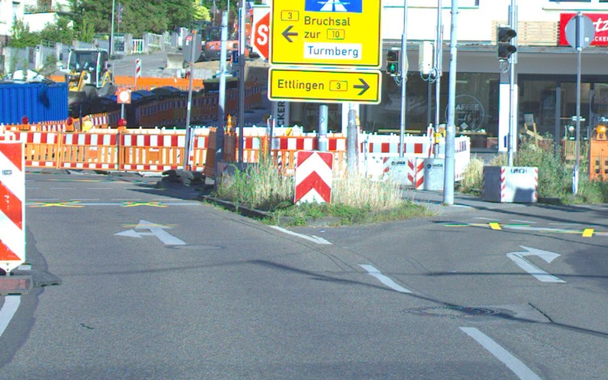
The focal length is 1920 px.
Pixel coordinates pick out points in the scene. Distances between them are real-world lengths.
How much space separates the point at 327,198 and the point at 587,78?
22.9 m

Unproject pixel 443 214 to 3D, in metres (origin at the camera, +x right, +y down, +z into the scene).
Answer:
(2.09, 0.37, 28.73)

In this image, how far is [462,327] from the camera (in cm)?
1395

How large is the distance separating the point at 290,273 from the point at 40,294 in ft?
10.8

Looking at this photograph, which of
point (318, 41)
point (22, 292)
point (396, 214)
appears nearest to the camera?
point (22, 292)

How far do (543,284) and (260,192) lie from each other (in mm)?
12631

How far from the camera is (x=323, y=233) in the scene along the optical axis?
24752 millimetres

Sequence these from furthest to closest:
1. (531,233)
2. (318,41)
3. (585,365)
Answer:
(318,41) > (531,233) > (585,365)

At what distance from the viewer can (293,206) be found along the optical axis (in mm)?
28766

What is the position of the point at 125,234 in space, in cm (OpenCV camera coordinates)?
(-223, 55, 2415)

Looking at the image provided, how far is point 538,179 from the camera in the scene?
3261cm

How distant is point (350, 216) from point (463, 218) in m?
2.57

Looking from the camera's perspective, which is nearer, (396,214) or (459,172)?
(396,214)

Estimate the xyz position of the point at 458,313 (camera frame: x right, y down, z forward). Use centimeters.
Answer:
(122, 97, 1510)

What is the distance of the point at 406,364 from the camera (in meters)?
11.8

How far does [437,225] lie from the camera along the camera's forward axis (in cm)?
2675

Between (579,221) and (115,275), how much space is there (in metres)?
11.2

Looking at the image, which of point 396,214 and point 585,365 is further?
point 396,214

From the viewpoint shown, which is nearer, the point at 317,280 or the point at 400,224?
the point at 317,280

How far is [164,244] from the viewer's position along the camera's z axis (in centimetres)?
2215

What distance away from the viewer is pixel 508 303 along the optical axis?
627 inches

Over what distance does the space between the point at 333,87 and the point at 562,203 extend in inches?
211

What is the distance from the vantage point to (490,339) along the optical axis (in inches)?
519
